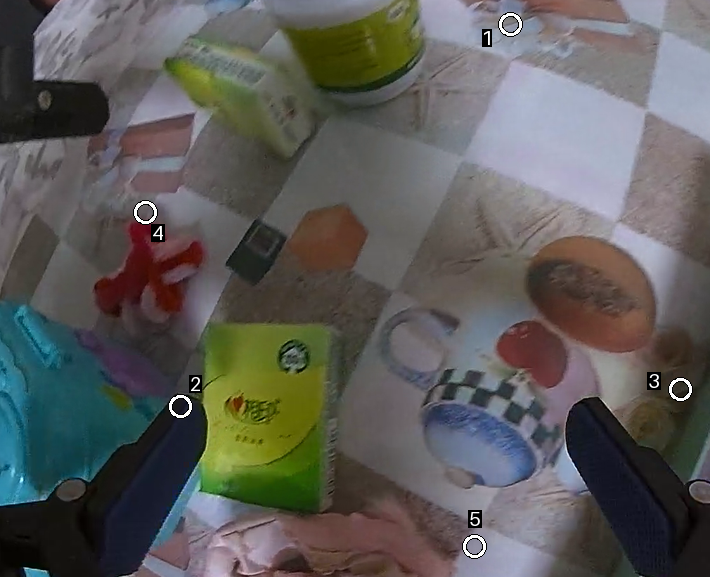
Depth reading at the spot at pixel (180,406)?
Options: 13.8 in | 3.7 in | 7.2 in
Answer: 3.7 in
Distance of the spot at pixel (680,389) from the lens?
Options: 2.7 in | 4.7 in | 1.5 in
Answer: 4.7 in
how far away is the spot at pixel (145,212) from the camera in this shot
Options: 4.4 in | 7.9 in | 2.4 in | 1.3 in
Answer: 7.9 in
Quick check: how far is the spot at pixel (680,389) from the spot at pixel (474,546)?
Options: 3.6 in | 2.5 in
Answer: 3.6 in
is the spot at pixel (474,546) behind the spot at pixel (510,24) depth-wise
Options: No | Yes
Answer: No
